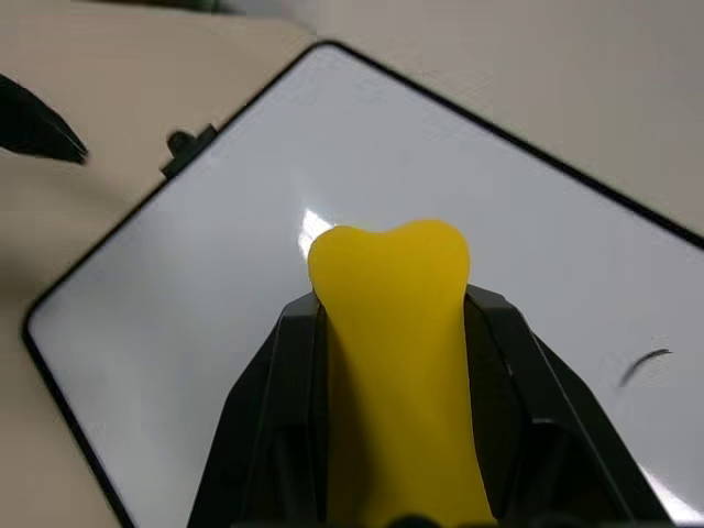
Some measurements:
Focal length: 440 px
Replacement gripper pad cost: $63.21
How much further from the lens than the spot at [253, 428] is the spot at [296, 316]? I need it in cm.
2.2 cm

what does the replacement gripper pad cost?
The replacement gripper pad costs $63.21.

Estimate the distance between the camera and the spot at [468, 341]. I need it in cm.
8.5 cm

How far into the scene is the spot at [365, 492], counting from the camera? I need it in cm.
8.2 cm

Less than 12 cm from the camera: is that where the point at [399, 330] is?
yes

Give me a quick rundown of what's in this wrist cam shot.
A black gripper has a smooth yellow object between its fingers, above a white board with a black rim. The board lies on a pale beige surface and has a short dark curved mark on it. A dark pointed object pokes in from the left edge.

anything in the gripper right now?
Yes, a smooth yellow object with a two-lobed end is between the fingers.

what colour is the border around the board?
Black

